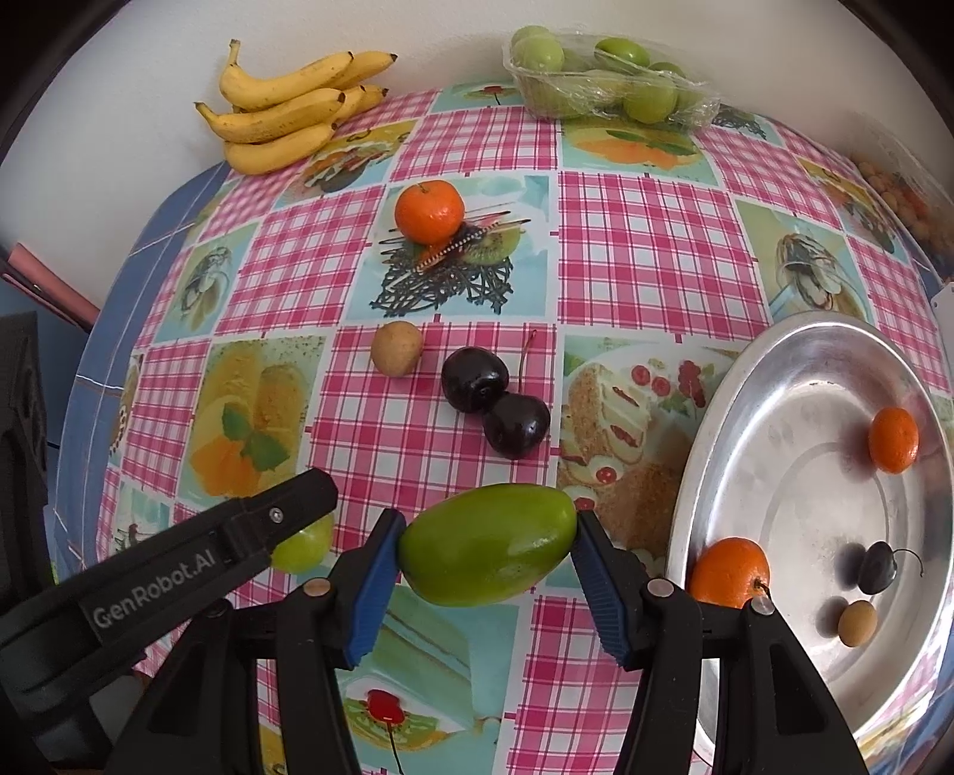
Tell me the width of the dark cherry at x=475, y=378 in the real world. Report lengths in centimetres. 2.8cm
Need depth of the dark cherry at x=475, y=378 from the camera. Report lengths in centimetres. 15.0cm
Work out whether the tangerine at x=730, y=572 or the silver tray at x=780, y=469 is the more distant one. the silver tray
